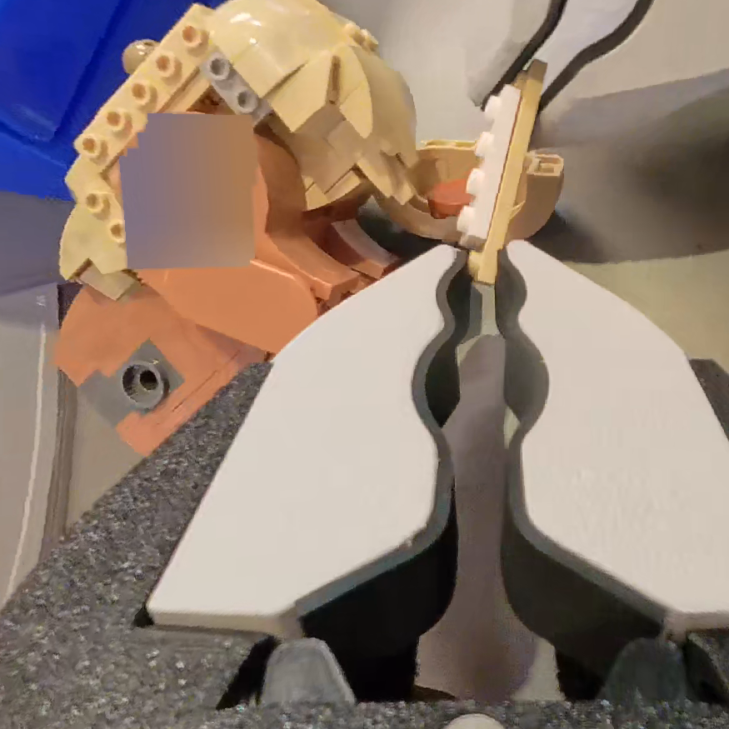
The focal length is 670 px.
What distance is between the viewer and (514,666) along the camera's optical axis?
0.151m

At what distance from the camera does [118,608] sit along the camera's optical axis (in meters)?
0.072

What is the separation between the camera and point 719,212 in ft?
0.520

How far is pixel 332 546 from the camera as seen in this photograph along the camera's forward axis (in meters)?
0.074

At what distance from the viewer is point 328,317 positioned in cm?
10.7

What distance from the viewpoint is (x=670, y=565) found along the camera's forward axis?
2.56 inches

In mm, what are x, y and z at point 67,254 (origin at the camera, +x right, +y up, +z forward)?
(-63, 25, 160)

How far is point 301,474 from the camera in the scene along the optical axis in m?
0.082

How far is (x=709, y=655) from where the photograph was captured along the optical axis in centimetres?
5.8

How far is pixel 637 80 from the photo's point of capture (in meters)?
0.116

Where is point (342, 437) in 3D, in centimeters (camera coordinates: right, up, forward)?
(-0.2, -0.9, 8.6)

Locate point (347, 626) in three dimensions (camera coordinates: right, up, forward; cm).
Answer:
(-0.1, -2.6, 7.1)
